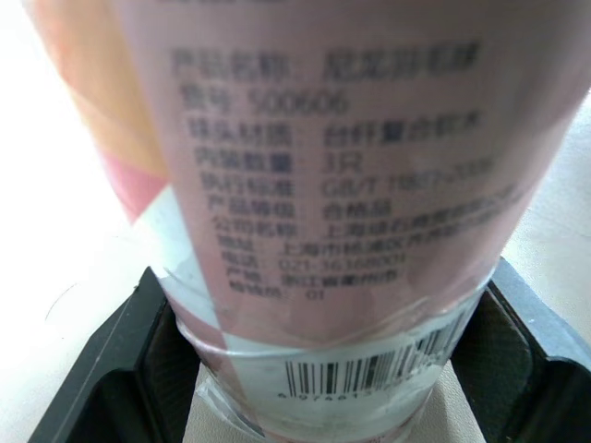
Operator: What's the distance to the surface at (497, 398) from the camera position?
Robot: 6.5 cm
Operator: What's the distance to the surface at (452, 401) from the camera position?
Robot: 8.0 cm
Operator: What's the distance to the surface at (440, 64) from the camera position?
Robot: 3.5 cm
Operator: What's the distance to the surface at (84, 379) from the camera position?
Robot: 5.7 cm
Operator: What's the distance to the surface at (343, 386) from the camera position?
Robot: 5.7 cm
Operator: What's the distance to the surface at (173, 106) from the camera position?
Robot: 4.0 cm
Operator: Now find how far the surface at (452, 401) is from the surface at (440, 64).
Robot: 7.4 cm
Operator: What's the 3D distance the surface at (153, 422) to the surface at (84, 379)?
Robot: 1.4 cm
